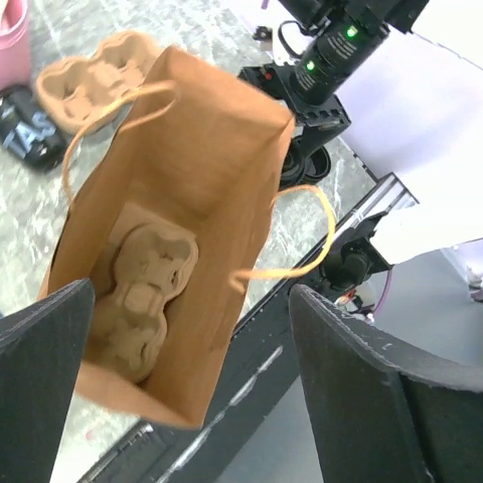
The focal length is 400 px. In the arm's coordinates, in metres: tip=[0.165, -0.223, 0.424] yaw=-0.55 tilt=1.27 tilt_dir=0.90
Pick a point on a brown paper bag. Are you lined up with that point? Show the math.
Brown paper bag: pixel (192, 161)
Spot straight below the gripper: (86, 361)
Gap right in the image: about 0.075 m
Gap up in the image: about 0.209 m
Image right, in the arm's axes = (cos(yaw), sin(yaw)) = (cos(-0.55), sin(-0.55)) = (0.853, -0.523)
Image up, in the arm's axes = (-sin(yaw), cos(yaw)) = (0.523, 0.853)
Move = gap right * image right + gap up * image up = 0.075 * (0.853, -0.523) + 0.209 * (0.523, 0.853) = (0.173, 0.139) m
Target = tip + move = (0.165, -0.223) + (0.173, 0.139) = (0.338, -0.084) m
Distance to move = sqrt(0.173^2 + 0.139^2) = 0.222 m
Lined up (within 0.02 m)? 0.222 >= 0.02, so no
